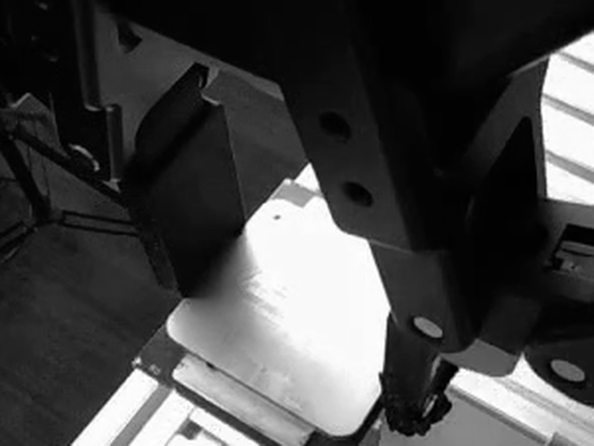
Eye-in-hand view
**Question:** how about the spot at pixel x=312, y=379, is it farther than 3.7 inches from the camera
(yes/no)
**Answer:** Yes.

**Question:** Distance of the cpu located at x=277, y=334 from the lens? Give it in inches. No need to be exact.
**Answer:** 6 inches.

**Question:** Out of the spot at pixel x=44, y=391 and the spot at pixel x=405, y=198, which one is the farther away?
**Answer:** The spot at pixel x=44, y=391.

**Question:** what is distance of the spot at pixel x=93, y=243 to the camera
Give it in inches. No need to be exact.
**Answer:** 57 inches.

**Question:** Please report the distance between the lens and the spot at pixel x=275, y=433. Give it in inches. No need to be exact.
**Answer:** 5 inches.

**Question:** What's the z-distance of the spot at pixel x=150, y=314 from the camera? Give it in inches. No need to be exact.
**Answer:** 53 inches.

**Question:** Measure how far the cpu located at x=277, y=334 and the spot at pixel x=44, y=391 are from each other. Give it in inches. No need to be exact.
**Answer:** 48 inches.

